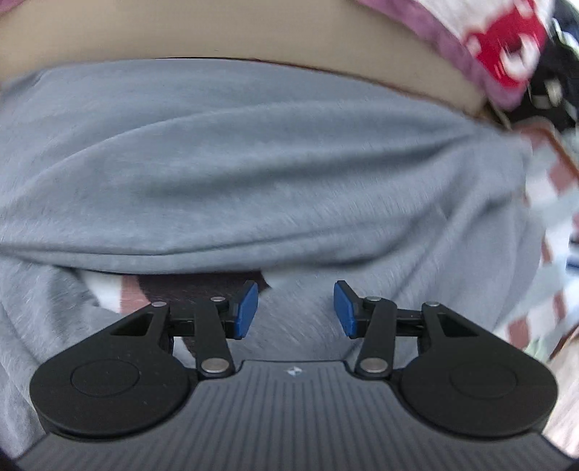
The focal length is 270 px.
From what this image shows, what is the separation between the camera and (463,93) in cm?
42.6

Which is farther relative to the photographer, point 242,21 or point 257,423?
point 242,21

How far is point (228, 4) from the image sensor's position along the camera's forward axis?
26.5 cm

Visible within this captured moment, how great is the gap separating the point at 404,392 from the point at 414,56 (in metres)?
0.484

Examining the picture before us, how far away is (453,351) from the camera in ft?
0.200

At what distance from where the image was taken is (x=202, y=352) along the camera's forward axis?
0.216 feet

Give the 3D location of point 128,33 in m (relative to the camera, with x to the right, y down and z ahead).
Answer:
(-0.246, -0.291, 0.261)

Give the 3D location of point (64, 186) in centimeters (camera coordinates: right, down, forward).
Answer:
(-19.6, -3.8, 16.5)

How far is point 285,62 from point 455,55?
0.299 meters

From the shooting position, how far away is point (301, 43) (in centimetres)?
33.8

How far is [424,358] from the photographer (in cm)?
6.0

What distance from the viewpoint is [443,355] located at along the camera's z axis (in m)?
0.060

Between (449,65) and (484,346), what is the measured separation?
502 mm

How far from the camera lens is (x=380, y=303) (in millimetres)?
102

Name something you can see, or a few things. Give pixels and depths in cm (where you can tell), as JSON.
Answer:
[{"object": "grey garment", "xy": [253, 173]}, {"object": "checked rug", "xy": [554, 181]}, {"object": "beige strip", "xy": [181, 40], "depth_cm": 30.1}, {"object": "blanket", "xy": [503, 46]}]

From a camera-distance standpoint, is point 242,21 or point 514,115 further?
point 514,115

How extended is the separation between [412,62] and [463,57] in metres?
0.104

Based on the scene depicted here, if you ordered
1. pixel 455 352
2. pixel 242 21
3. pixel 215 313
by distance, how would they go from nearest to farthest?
pixel 455 352
pixel 215 313
pixel 242 21
